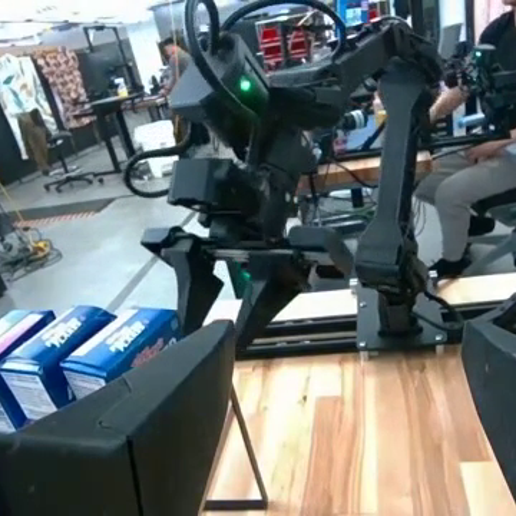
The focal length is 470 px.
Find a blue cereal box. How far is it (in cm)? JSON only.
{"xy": [142, 330], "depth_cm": 31.3}
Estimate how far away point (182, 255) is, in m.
0.372
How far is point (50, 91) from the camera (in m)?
4.566
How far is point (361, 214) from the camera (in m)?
2.860
